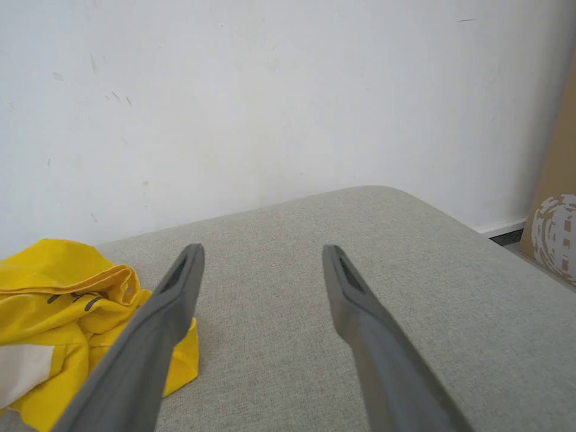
| 3D distance between the spot at pixel (269, 159) and the spot at pixel (479, 80) | 45 centimeters |
| depth of the spot at pixel (269, 159) | 59 centimeters |
| the spot at pixel (476, 66) ↔ the spot at pixel (473, 335) distance | 58 centimeters |
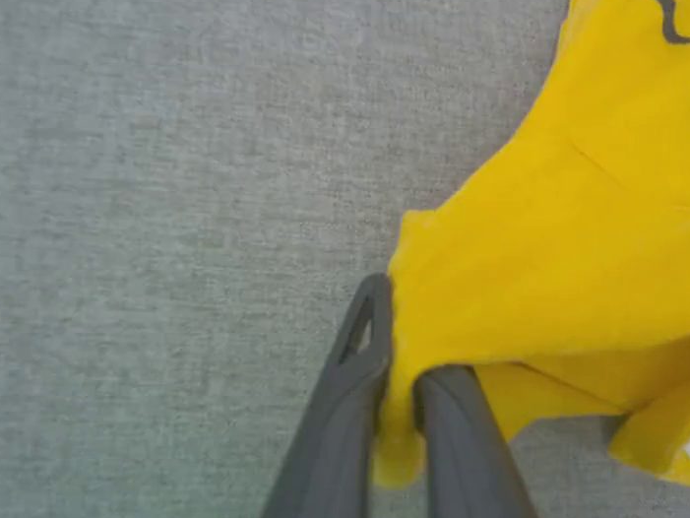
| 3D distance between the spot at pixel (97, 178) and the spot at pixel (274, 47) | 5 centimeters |
| depth of the spot at pixel (81, 131) | 12 centimeters |
| the spot at pixel (515, 97) ↔ the spot at pixel (81, 131) distance | 11 centimeters |
